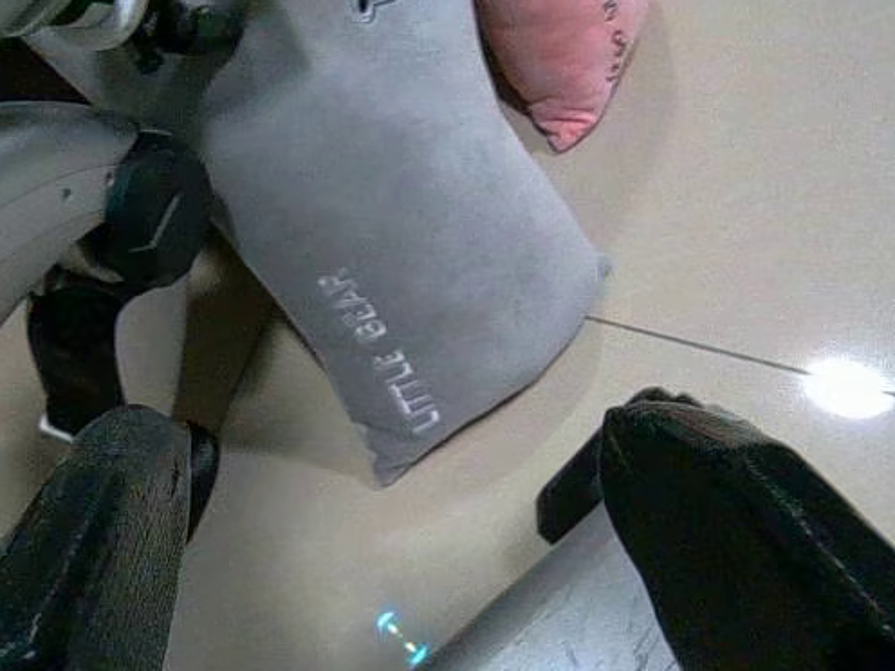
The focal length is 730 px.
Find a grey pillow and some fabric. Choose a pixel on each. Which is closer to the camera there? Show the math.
Grey pillow: at (394, 215), depth ≈ 47.0 cm
Fabric: at (558, 11), depth ≈ 56.6 cm
Depths: 47.0 < 56.6
Answer: grey pillow
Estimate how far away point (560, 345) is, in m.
0.567
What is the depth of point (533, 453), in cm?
57.2
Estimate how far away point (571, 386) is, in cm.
58.6
